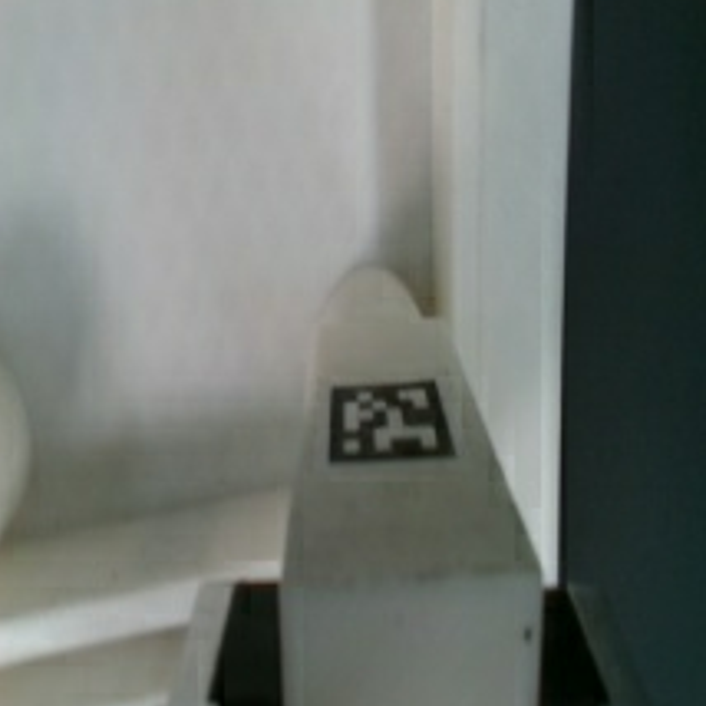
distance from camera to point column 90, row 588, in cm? 14.5cm
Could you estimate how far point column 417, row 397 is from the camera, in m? 0.090m
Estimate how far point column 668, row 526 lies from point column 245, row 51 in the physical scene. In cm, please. 15.6cm
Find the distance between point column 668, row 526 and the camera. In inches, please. 6.7in
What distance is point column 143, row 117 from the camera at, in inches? 5.4in
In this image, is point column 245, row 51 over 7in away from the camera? no
